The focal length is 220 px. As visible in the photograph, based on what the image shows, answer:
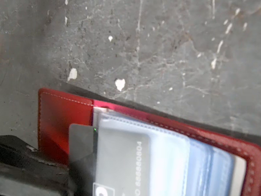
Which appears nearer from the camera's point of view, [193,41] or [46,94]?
[193,41]

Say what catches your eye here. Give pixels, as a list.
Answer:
- clear sleeve (170,162)

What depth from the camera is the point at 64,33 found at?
178 millimetres

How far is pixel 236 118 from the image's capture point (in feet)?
0.26

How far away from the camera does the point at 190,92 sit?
96 millimetres

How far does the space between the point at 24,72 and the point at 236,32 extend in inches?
8.00

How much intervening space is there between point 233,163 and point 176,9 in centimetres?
6.9

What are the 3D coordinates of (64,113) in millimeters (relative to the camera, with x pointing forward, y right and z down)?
(158, -43, 11)

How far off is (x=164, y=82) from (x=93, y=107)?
0.164ft

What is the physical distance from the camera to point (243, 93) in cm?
7.9

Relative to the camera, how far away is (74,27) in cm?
16.7

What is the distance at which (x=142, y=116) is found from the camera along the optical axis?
0.11 meters

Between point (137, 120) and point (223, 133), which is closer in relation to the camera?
point (223, 133)

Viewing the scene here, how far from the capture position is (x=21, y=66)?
0.24m

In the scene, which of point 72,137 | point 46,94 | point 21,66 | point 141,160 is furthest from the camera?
point 21,66

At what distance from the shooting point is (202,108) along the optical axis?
0.09m

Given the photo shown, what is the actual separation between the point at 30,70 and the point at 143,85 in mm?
142

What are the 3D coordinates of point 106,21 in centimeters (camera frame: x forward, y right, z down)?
(14.1, -1.3, -4.3)
